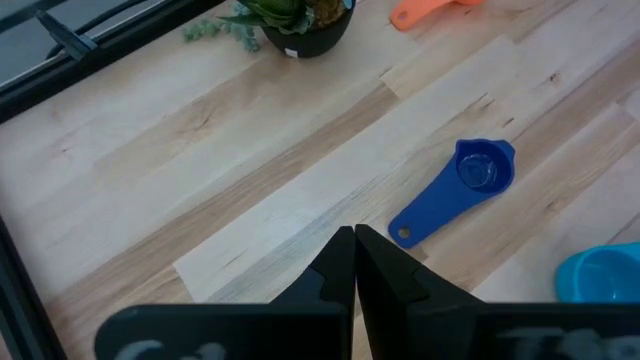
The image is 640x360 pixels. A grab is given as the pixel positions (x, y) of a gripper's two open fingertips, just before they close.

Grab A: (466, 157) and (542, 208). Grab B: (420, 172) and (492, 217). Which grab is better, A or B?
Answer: B

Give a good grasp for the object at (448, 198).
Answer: [[425, 171], [484, 216]]

